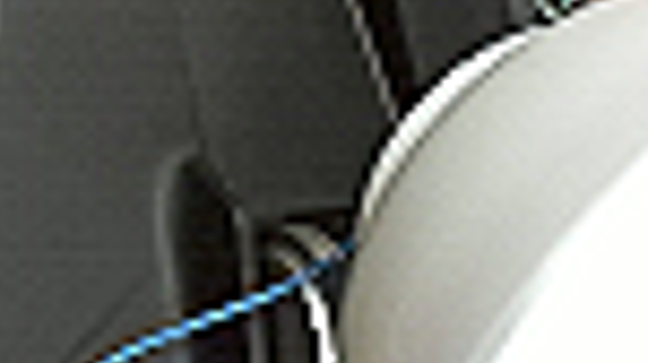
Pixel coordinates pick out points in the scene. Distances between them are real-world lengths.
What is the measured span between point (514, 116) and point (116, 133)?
1.163 ft

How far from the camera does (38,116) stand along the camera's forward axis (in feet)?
1.46

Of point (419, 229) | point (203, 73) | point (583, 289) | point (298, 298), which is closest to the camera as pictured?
point (583, 289)

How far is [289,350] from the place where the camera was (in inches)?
16.88

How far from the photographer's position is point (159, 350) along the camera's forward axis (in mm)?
438

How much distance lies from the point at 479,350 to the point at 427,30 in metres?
0.54

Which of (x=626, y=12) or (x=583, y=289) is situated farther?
(x=626, y=12)

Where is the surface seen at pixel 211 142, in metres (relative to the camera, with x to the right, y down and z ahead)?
(-0.077, -0.027, 0.533)

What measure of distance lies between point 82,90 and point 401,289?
367 millimetres

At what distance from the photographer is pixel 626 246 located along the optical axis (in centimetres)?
11.7

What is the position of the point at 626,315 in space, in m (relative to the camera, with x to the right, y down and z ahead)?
(0.042, 0.018, 0.119)

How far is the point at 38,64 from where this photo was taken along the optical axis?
45.3 cm

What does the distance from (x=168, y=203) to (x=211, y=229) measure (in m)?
0.03

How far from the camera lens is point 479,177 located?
5.54 inches

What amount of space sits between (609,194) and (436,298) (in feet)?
0.10

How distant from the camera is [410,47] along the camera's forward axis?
0.61m

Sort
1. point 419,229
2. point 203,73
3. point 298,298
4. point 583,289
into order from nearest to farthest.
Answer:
point 583,289 < point 419,229 < point 298,298 < point 203,73

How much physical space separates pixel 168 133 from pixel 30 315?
0.14m

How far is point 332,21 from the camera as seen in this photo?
634 mm

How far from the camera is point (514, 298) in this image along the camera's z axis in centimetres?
11.4

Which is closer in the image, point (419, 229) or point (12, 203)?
point (419, 229)

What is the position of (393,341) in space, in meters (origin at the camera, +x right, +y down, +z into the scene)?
(0.011, 0.025, 0.131)
